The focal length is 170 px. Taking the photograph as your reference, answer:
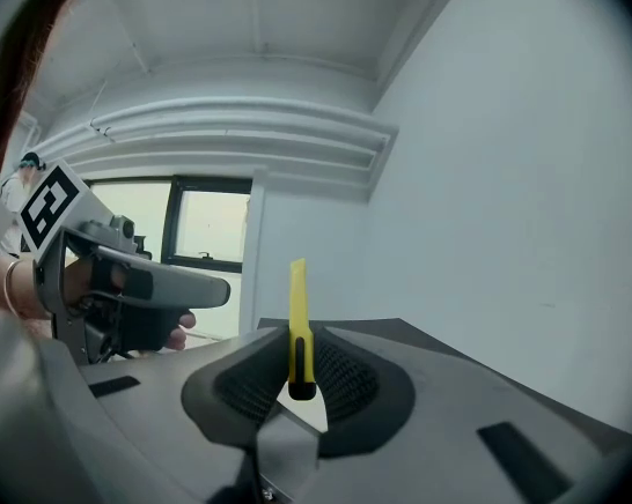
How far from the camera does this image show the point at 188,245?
168.5 centimetres

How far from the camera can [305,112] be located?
3.348 feet

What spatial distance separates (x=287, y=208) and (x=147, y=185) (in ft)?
6.258

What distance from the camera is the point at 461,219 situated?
70.3 cm

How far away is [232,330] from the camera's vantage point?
176.1 centimetres

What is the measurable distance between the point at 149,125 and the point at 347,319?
2635 millimetres

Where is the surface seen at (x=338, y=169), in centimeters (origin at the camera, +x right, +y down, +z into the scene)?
(23.5, -81.8, 163.3)

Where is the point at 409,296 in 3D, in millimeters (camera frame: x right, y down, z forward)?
(582, 281, 1033)

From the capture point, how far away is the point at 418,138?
0.942 metres

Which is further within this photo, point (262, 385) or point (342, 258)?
point (342, 258)

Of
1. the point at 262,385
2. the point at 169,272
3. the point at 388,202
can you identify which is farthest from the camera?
the point at 388,202

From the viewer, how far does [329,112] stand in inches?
40.53

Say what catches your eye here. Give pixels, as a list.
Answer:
- ceiling (263,35)

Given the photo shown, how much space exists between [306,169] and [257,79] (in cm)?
124.8

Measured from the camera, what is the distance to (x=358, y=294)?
167.7cm

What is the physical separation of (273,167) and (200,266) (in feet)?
4.295

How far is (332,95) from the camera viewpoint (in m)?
1.514

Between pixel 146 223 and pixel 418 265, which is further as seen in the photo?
pixel 146 223
